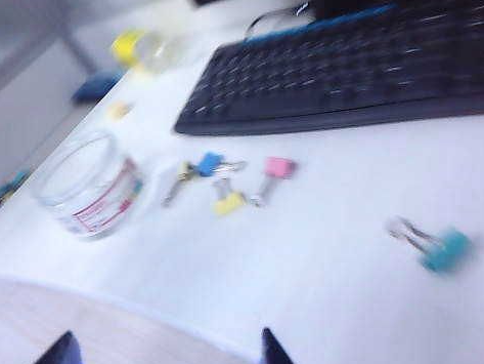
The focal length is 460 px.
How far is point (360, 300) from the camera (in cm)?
27.9
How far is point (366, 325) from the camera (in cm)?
26.6
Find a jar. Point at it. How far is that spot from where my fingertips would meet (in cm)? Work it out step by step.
Where the fingertips would meet: pixel (172, 335), depth ≈ 9.6 cm
Jar: pixel (88, 186), depth ≈ 43.8 cm
Forward = object depth - fingertip depth = 43.8 - 9.6 = 34.2 cm
Right of the fingertips ≈ -11.1 cm
Down from the fingertips ≈ -0.7 cm
Straight-line distance = √(forward² + right² + down²) = √(34.2² + (-11.1)² + (-0.7)²) = 36.0 cm
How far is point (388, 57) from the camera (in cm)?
39.5
